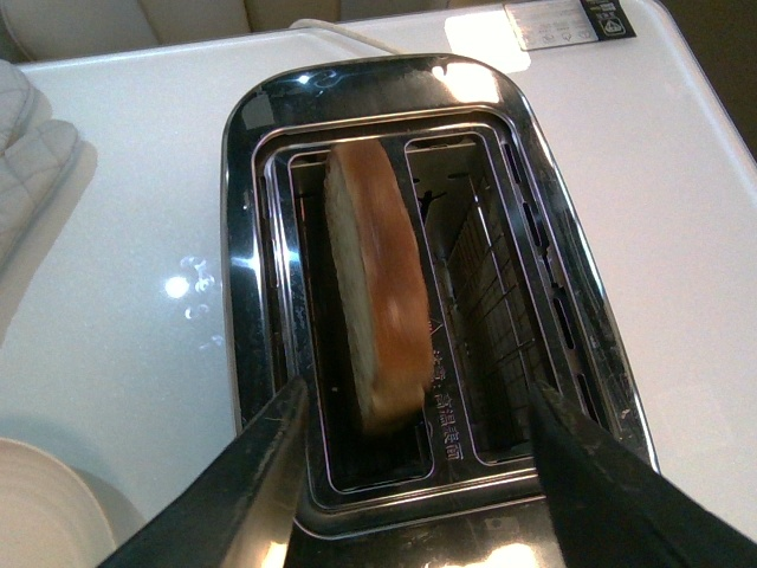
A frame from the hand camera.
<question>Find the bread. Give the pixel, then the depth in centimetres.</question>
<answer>column 377, row 285, 15.6 centimetres</answer>
